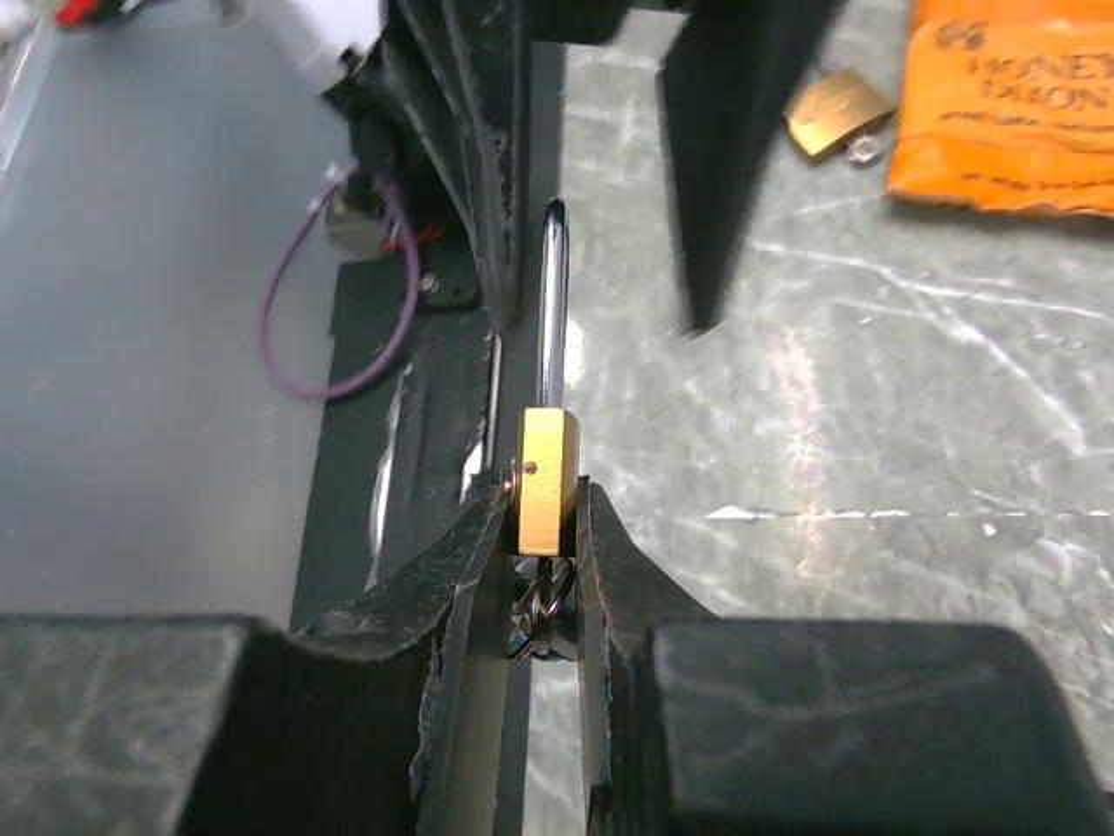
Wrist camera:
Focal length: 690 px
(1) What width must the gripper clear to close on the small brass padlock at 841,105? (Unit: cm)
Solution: 6.5 cm.
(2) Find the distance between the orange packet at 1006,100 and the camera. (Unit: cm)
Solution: 44.3 cm.
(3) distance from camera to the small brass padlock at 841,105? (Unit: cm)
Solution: 47.9 cm.
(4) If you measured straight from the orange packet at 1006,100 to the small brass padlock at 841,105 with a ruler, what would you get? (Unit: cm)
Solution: 10.2 cm.
